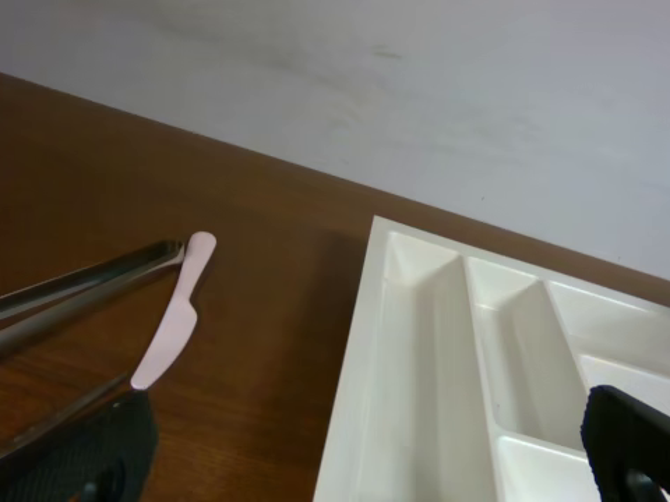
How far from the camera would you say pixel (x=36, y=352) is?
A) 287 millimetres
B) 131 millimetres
A
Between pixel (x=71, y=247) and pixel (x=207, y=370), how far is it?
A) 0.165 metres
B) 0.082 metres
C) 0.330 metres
A
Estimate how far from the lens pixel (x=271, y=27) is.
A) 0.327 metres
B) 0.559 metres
B
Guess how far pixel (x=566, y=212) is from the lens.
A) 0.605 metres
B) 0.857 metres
A
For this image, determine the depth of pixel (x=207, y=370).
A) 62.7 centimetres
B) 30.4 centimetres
B
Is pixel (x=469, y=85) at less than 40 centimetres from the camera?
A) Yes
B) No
B
